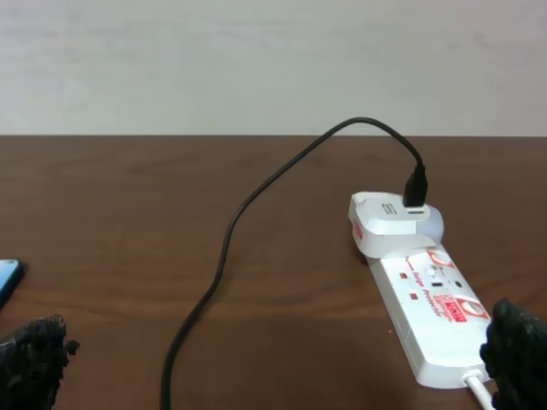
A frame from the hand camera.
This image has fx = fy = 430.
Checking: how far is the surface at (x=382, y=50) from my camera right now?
0.552 m
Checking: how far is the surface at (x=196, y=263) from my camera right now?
0.369 m
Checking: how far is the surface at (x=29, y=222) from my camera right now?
0.413 m
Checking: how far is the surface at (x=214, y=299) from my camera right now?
0.334 m
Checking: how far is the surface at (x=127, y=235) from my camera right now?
0.401 m
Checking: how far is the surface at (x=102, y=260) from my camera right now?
0.368 m
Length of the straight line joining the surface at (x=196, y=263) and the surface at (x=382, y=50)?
0.375 m
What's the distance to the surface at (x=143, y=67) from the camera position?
0.548 m
